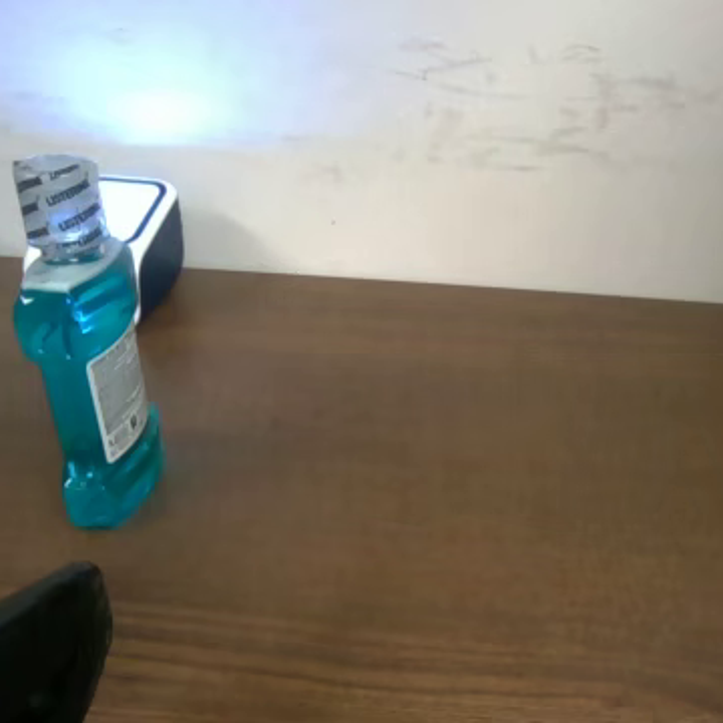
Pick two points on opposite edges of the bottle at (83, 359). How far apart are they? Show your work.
Actual span ≈ 17.7 cm
Endpoints: (51, 156), (111, 527)
Span in the image = √((111 − 51)² + (527 − 156)²) = 376 px
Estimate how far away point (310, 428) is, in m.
0.417
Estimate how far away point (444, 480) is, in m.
0.379
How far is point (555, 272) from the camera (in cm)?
63.0
